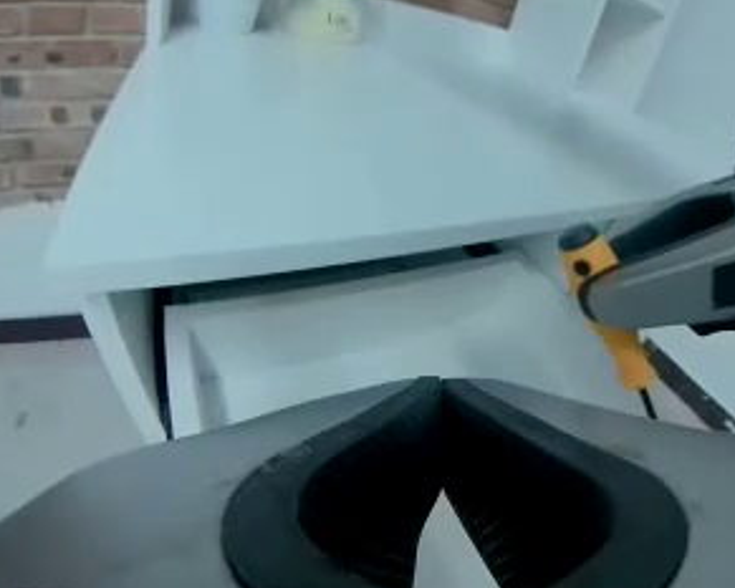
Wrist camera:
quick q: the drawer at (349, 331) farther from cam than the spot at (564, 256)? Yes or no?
Yes.
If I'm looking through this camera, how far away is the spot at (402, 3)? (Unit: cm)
59 centimeters.
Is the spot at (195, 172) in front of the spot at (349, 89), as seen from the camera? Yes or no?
Yes.
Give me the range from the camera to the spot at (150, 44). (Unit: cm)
34 centimeters.
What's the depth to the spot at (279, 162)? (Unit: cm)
21 centimeters.
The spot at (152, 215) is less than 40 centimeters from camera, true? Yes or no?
Yes.
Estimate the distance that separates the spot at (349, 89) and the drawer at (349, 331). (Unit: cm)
24 centimeters.
